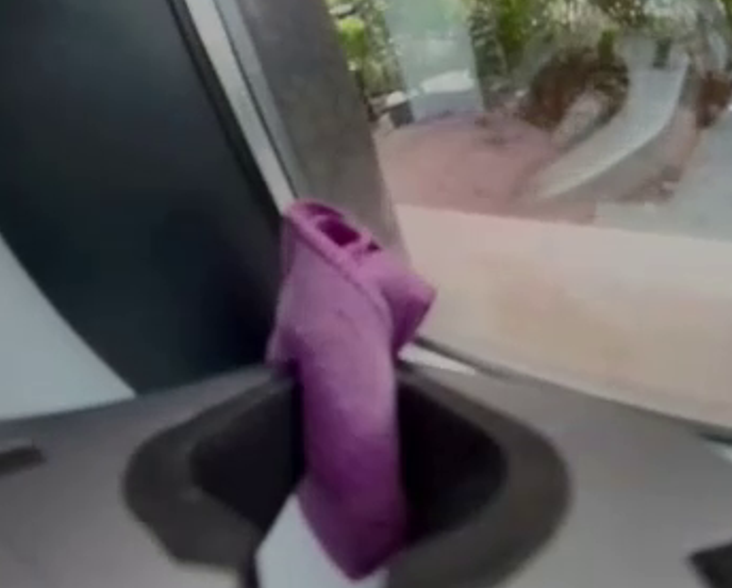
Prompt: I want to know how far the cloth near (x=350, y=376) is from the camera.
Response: ~0.092 meters

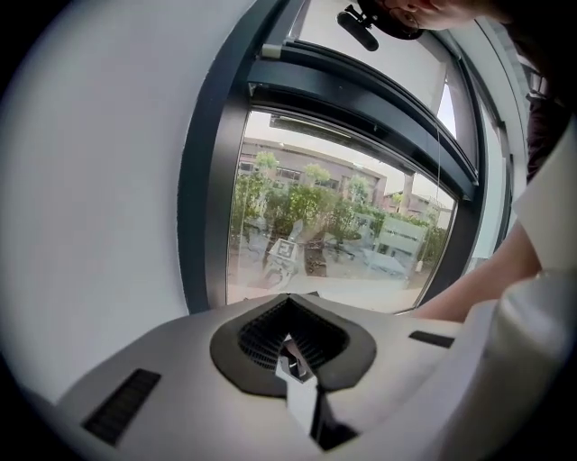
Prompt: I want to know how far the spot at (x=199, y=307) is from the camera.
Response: ~0.192 meters

